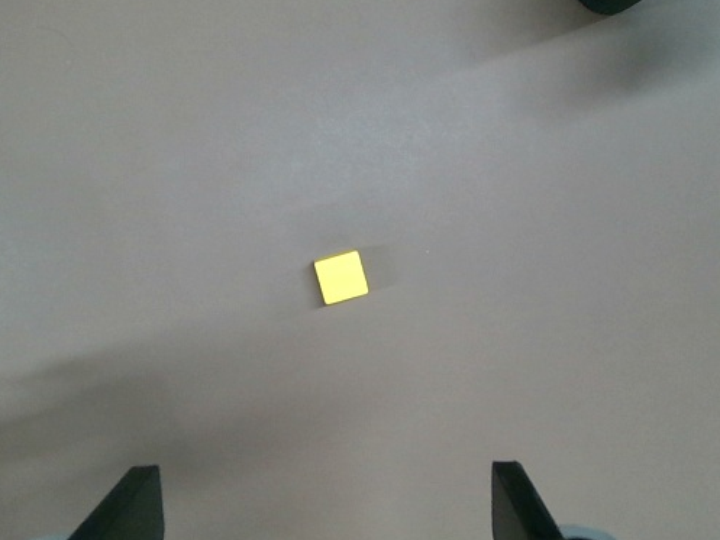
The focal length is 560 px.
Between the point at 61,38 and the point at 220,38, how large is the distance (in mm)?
172

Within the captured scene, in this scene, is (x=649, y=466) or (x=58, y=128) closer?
(x=58, y=128)

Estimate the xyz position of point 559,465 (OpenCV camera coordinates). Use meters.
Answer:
(0.257, 0.252, 0.716)

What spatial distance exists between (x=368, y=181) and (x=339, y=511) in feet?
1.336

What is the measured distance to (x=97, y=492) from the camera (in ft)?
2.174

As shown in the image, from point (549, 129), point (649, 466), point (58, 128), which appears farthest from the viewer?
point (649, 466)

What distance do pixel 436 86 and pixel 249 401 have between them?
0.435 metres

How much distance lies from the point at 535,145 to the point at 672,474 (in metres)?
0.471

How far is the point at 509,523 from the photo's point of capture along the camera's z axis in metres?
0.136

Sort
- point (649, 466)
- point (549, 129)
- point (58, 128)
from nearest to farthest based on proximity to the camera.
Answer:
point (58, 128) < point (549, 129) < point (649, 466)

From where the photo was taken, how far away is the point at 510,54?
66.3cm

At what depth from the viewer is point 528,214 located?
0.682 m

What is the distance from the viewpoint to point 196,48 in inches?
24.73

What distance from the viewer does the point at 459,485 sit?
2.316ft

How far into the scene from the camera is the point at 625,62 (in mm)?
677

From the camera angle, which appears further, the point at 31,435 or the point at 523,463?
the point at 523,463

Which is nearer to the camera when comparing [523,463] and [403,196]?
[403,196]

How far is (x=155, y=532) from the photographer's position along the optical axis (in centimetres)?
15.0

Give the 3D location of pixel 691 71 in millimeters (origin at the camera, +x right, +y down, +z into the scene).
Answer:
(411, -246, 686)

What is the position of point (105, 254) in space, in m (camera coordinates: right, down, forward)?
(-0.291, -0.018, 0.639)

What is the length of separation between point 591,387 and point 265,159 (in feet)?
1.621

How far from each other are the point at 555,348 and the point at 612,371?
0.084 m

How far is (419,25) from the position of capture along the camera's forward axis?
64.9 cm
